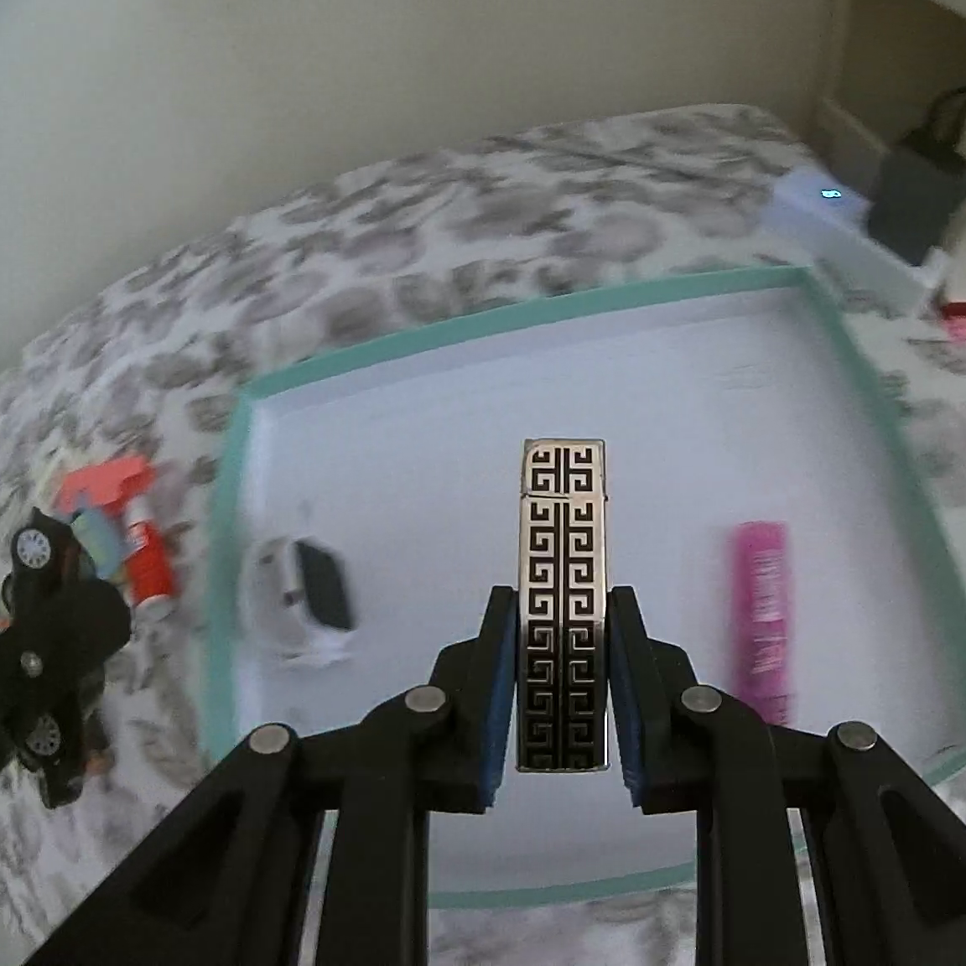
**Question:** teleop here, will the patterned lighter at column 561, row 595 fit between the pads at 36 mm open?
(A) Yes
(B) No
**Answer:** (A) Yes

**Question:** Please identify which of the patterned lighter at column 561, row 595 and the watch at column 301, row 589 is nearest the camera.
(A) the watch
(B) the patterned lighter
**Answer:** (B) the patterned lighter

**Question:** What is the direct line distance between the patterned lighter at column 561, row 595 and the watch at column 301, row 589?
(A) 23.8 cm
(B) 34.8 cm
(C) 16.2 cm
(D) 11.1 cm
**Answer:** (D) 11.1 cm

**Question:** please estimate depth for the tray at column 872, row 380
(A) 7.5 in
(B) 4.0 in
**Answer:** (A) 7.5 in

